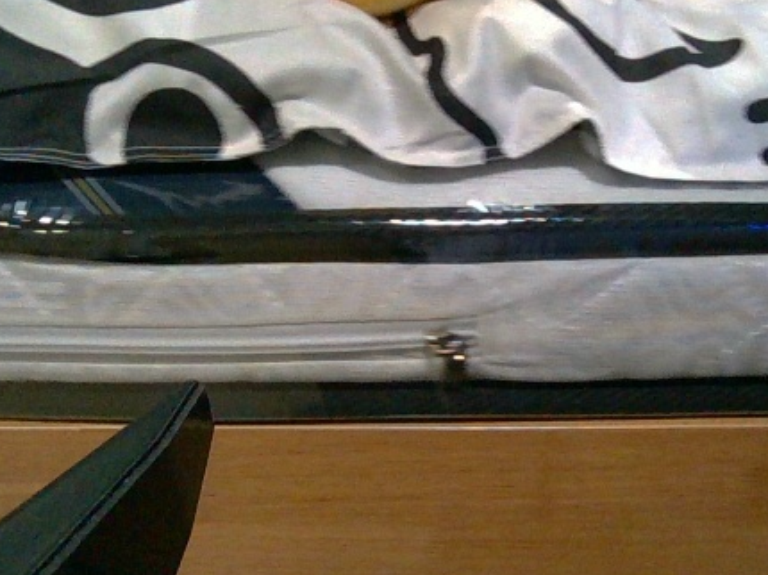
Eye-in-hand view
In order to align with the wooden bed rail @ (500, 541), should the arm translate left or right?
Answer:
right
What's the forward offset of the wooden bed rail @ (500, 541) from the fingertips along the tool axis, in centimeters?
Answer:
10.7cm
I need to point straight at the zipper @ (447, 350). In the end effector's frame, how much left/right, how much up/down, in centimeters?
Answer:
left: 0.2cm, down: 7.6cm
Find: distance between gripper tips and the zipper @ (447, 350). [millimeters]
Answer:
139mm
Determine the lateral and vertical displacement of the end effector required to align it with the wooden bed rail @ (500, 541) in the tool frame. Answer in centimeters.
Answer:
right: 2.0cm, down: 16.2cm
